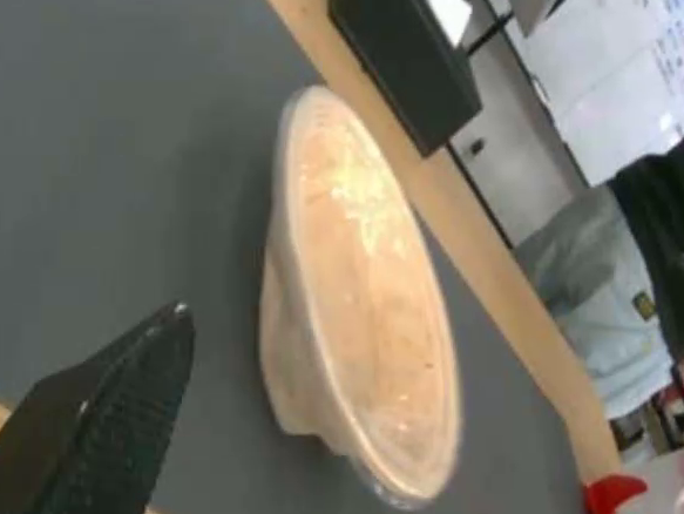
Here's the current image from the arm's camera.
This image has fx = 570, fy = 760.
The distance from the bowl at 357,299 to the spot at pixel 257,225 is 0.07 meters.
The distance from the camera to the spot at pixel 89,18 is 0.31 meters.
Looking through the camera, the spot at pixel 121,318 is about 0.24 meters away.
As far as I can tell, the bowl at 357,299 is 0.36 meters from the camera.
Along the camera's viewing axis, the spot at pixel 562,444 is 0.74 meters out.
Behind the spot at pixel 645,293, at a greater camera distance, sits the spot at pixel 661,6, by 1.38 meters.
The distance from the camera to the spot at pixel 257,225 comes out to 0.36 meters.
The picture puts the spot at pixel 658,478 at a depth of 0.66 meters.
